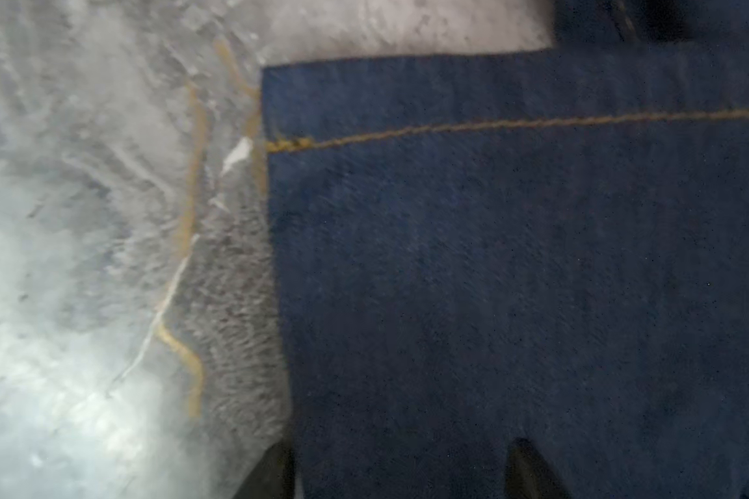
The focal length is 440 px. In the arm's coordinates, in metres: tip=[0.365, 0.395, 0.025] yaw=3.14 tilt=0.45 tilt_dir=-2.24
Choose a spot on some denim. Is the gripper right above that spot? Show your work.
Denim: pixel (581, 252)
Where the gripper would land: (395, 444)
Error right in the image ≈ 0.041 m
Error up in the image ≈ 0.043 m
Image right, in the arm's axes = (cos(yaw), sin(yaw)) = (cos(3.14), sin(3.14)) = (-1.000, 0.002)
Image up, in the arm's axes = (-sin(yaw), cos(yaw)) = (-0.002, -1.000)
Move = error right · image right + error up · image up = 0.041 · (-1.000, 0.002) + 0.043 · (-0.002, -1.000) = (-0.041, -0.043) m
New position = tip + move = (0.365, 0.395) + (-0.041, -0.043) = (0.324, 0.352) m
Length of the move = √((-0.041)² + (-0.043)²) = 0.059 m
Lined up (within 0.02 m)? 0.059 ≥ 0.02, so no
